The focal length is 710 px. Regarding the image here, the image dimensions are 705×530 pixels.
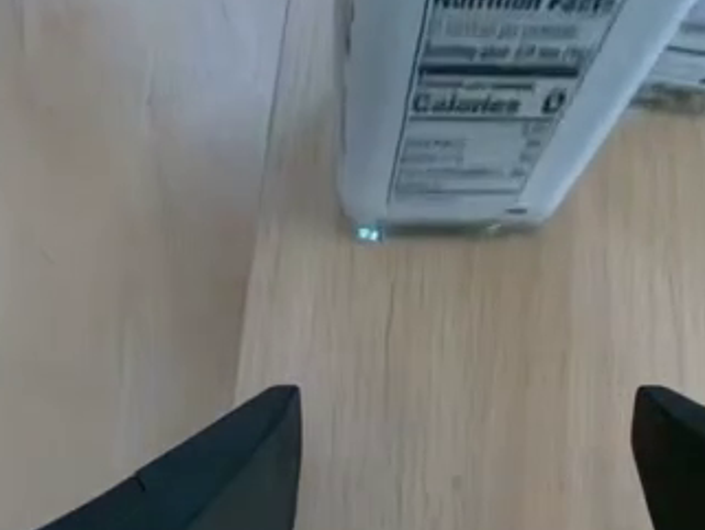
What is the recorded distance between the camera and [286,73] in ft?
0.69

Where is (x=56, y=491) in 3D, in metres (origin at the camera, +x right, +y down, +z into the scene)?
(-0.066, 0.050, 0.161)

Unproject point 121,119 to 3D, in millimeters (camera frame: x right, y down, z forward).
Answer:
(-62, -39, 201)

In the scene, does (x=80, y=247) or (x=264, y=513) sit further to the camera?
(x=80, y=247)

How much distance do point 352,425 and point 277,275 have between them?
43 millimetres

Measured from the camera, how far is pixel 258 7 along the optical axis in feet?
0.72

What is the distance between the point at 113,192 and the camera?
0.19m

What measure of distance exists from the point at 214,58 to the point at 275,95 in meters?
0.02

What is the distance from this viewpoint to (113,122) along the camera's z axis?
200 mm

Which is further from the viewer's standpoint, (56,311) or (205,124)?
(205,124)

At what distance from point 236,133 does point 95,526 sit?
0.488 ft

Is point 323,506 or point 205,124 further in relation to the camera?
point 205,124

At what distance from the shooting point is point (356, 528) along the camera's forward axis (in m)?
0.16

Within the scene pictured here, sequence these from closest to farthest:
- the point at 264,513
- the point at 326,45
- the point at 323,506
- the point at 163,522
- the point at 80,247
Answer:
1. the point at 163,522
2. the point at 264,513
3. the point at 323,506
4. the point at 80,247
5. the point at 326,45

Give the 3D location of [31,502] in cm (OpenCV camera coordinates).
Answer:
(-7.0, 5.2, 16.0)

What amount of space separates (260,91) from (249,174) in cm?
2.7

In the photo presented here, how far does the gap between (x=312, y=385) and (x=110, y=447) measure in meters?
0.05

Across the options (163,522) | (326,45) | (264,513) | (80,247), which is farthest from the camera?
(326,45)

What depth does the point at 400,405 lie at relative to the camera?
17.0 cm

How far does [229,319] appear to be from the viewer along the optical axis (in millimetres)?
179

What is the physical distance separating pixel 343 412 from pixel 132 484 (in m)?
0.10

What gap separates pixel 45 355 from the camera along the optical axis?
0.17 metres

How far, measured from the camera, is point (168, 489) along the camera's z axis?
72mm
